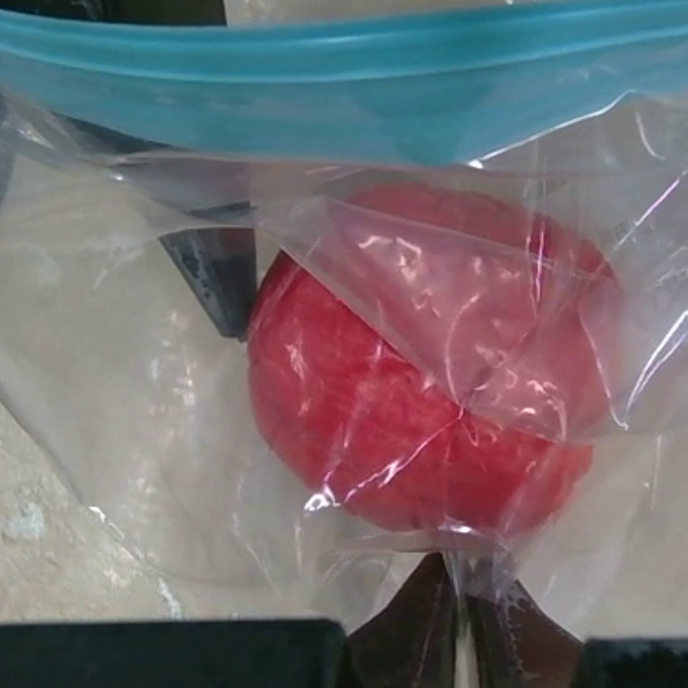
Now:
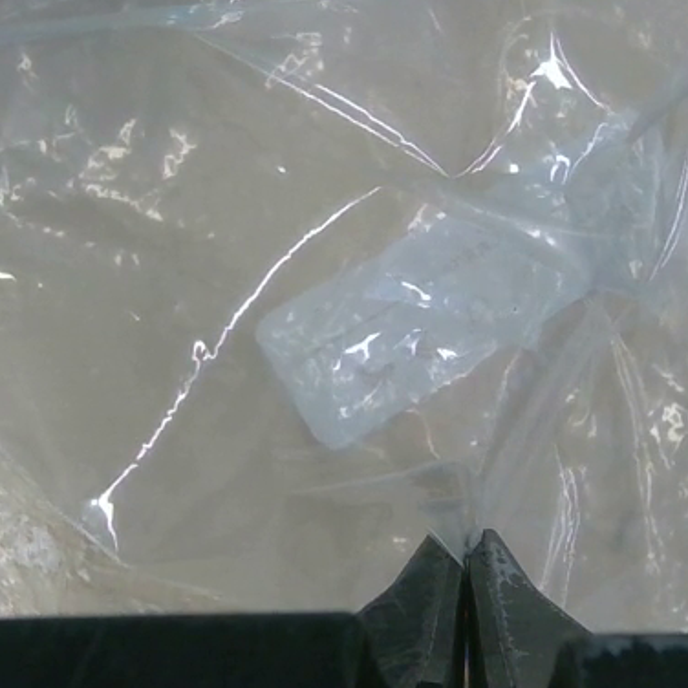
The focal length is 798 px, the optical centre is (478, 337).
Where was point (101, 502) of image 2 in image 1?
hidden
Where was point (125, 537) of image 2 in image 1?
hidden
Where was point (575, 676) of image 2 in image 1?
on the gripper
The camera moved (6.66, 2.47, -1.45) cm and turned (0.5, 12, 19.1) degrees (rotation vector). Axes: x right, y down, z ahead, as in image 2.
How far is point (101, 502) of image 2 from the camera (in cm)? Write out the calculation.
In image 1: hidden, so can't triangulate
Depth ≈ 19.1 cm
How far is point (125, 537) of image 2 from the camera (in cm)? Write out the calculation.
In image 1: hidden, so can't triangulate
Depth ≈ 19.3 cm
